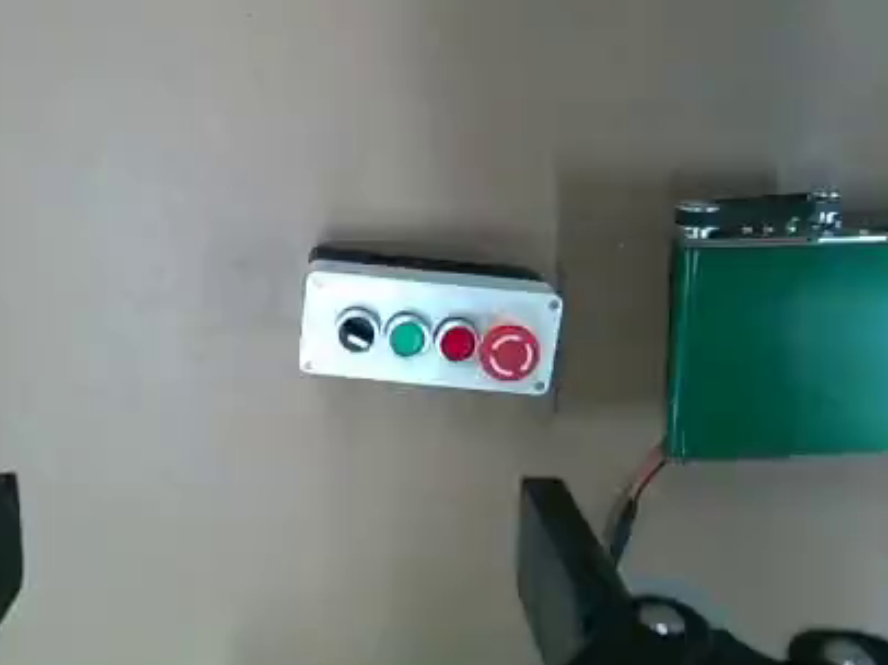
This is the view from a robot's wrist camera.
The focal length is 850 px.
Q1. Left or right of the claw is the green button seen at (407, 335)? Answer in a sentence.
A1. To line up with the green button seen at (407, 335), the gripper must shift right.

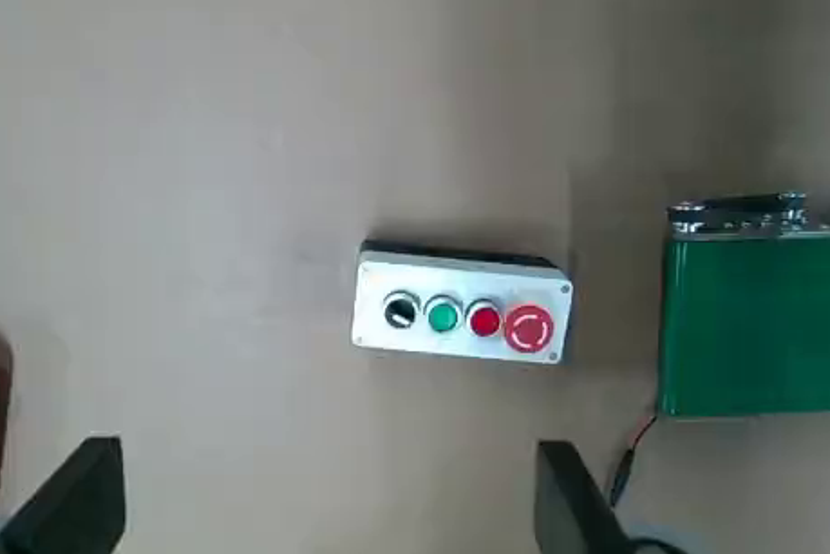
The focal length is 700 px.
Q2. Left or right of the claw is the green button seen at (443, 317)? Answer in a sentence.
A2. To line up with the green button seen at (443, 317), the gripper must shift right.

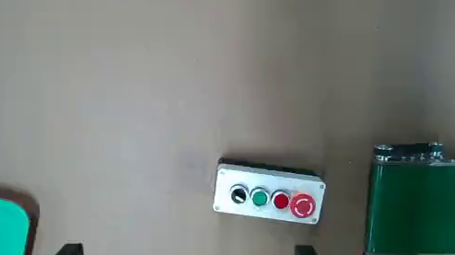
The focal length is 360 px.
Q3. Left or right of the claw is the green button seen at (259, 196)? Answer in a sentence.
A3. To line up with the green button seen at (259, 196), the gripper must shift right.

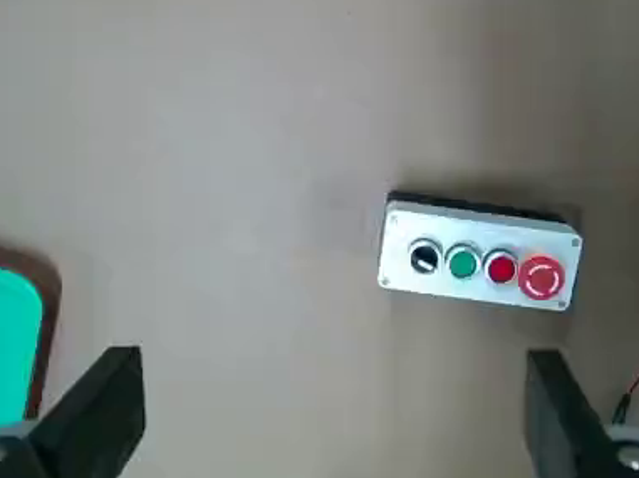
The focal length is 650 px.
Q4. Left or right of the claw is the green button seen at (462, 260)? Answer in a sentence.
A4. To line up with the green button seen at (462, 260), the gripper must shift right.

